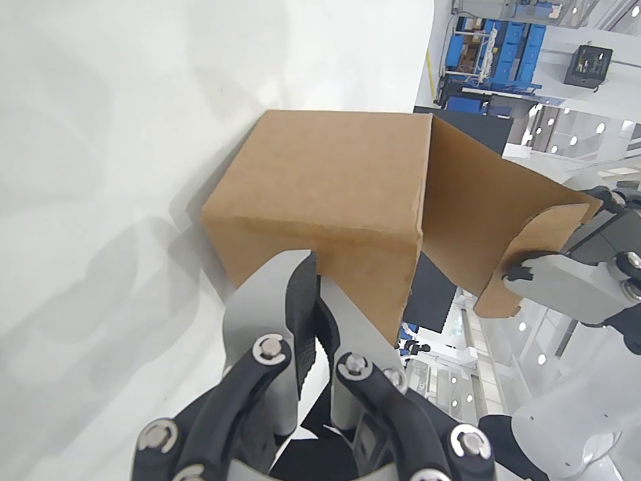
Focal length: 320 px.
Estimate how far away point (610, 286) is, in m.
0.122
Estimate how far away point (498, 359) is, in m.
6.195
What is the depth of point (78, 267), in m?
0.095
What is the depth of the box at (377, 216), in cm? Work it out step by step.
Physical span ≈ 12.5 cm
Opposite edges: (232, 162), (509, 265)
Apparent span = √((509 − 232)² + (265 − 162)²) = 296 px
Distance = focal length × physical span ÷ apparent span = 320 × 12.5 ÷ 296 = 13.5 cm
